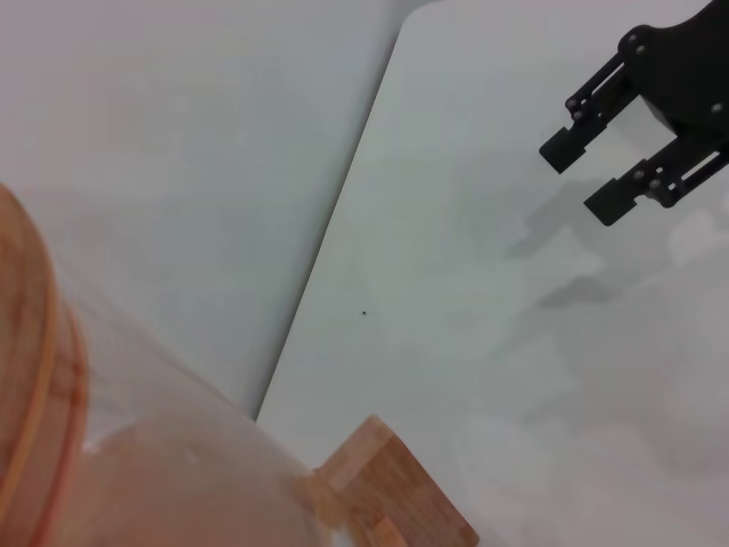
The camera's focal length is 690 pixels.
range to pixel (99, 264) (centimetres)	39
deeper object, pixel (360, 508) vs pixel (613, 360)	pixel (613, 360)
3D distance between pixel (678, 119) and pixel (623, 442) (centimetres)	17
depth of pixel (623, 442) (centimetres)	38
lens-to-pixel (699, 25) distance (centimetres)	34
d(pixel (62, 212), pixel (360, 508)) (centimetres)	22
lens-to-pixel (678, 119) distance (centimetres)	33
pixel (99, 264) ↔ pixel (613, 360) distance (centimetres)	30
